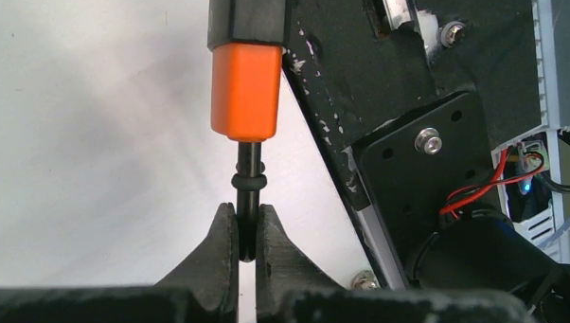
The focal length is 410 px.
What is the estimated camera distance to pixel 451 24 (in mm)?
198

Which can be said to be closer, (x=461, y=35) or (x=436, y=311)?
(x=436, y=311)

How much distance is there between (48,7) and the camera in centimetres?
15.1

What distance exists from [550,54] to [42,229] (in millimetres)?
275

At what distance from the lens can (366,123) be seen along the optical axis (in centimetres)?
21.4

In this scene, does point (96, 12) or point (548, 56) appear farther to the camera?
point (548, 56)

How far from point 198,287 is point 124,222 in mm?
143

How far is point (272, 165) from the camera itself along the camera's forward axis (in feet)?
0.690

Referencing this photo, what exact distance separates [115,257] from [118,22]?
12.0 cm

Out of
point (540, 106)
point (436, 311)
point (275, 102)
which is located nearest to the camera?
point (436, 311)

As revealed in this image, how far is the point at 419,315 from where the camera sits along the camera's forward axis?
0.111ft

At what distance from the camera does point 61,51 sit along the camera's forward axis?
159 mm

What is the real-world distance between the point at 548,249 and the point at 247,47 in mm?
285

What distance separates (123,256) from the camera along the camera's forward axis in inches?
8.25

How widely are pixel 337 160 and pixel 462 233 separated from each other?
3.26 inches

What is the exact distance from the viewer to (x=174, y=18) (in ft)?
0.546

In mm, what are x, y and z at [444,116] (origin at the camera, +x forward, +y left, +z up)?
(219, -83, 24)

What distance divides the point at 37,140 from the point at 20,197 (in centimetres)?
3.1

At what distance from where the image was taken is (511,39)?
0.690 feet

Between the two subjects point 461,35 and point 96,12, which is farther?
point 461,35

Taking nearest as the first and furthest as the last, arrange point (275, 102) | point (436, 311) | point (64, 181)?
1. point (436, 311)
2. point (275, 102)
3. point (64, 181)

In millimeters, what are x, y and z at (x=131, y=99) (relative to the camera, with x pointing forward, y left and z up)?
(176, 68, 27)

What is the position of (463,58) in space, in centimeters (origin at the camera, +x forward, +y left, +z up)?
(20.7, -8.8, 5.1)
